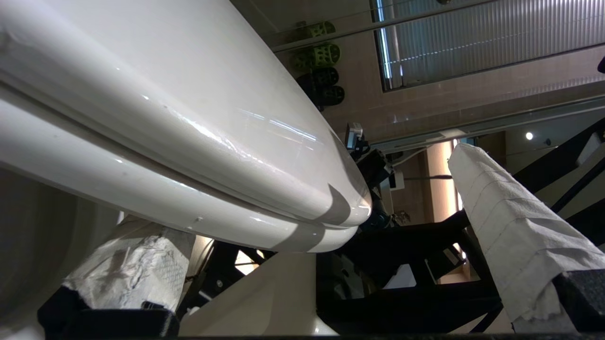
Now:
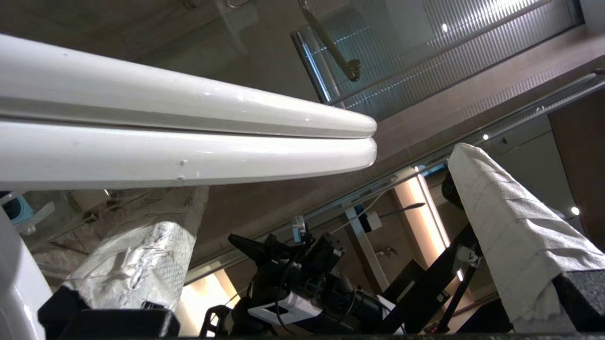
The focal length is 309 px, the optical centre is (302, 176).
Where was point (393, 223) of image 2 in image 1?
[414, 190]
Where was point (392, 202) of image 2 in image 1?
[419, 165]
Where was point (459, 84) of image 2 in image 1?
[529, 62]
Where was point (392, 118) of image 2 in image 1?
[445, 82]
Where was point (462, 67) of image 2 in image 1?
[538, 45]
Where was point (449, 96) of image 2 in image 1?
[513, 73]
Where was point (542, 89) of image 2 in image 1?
out of view
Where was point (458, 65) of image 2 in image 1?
[534, 42]
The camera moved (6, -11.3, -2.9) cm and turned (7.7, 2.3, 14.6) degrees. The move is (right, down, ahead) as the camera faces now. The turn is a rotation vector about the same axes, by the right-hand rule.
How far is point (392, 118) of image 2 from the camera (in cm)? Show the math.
Same point in image 1: (445, 82)
Lens distortion: small
Corrected for the turn = (445, 82) rotated by (-7.7, -2.3, -14.6) degrees = (404, 97)
Parallax in y = 97 − 118 = -21 px
Pixels from centre = 97 − 176 = -79 px
Depth = (focal length × move down − pixels from centre × move ahead) ÷ parallax = (309 × (-11.3) − (-79) × (-2.9)) ÷ (-21) = (-3491.7 − 229.1) ÷ (-21) = -3720.8 ÷ (-21) = 177.2 cm
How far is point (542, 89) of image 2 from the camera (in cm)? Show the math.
Same point in image 1: out of view, so can't triangulate
Depth ≈ 114.8 cm
